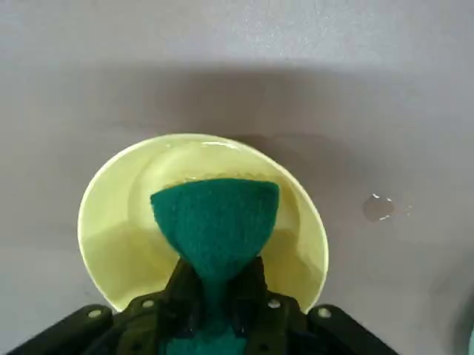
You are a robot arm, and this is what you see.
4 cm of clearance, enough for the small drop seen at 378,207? Yes
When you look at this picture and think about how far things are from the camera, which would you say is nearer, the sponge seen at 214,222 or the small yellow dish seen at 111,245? The sponge
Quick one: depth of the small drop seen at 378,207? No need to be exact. 16 cm
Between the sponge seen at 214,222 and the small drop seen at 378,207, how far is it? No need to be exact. 10 cm
